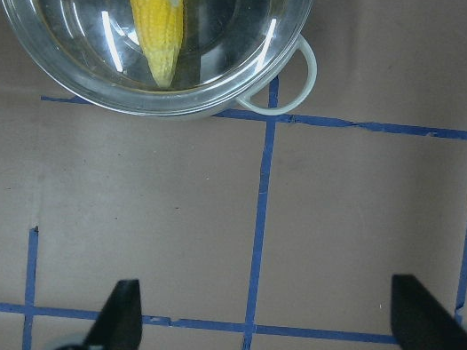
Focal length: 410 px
Forward distance along the gripper's axis, fingertips to the lid located at 107,39? -> Something like 9.8 in.
Say the move that gets the fingers lined up with the lid located at 107,39. -> The offset is 5.2 in left and 4.9 in up.
